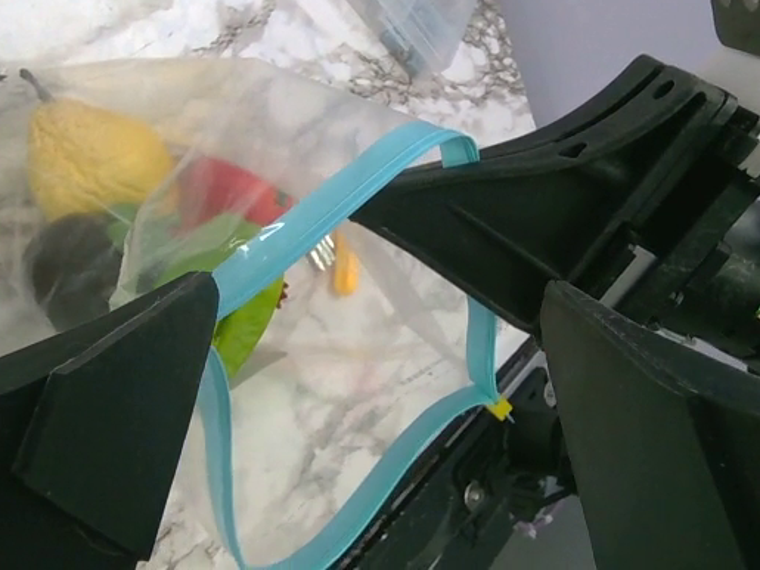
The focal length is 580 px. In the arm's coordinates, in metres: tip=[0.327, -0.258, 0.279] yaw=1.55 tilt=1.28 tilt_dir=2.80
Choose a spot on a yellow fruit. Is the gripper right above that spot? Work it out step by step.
Yellow fruit: pixel (93, 157)
Going straight down, the gripper lands at: (46, 340)
Error right in the image ≈ -0.012 m, ignoring height (the point only appears right of the landing spot because of the viewpoint)
Error up in the image ≈ 0.086 m
Image right, in the arm's axes = (cos(yaw), sin(yaw)) = (cos(1.55), sin(1.55)) = (0.021, 1.000)
Image up, in the arm's axes = (-sin(yaw), cos(yaw)) = (-1.000, 0.021)
Move = error right · image right + error up · image up = -0.012 · (0.021, 1.000) + 0.086 · (-1.000, 0.021) = (-0.086, -0.010) m
New position = tip + move = (0.327, -0.258) + (-0.086, -0.010) = (0.241, -0.268) m
Length of the move = √((-0.086)² + (-0.010)²) = 0.087 m
Lined up (within 0.02 m)? 0.087 ≥ 0.02, so no
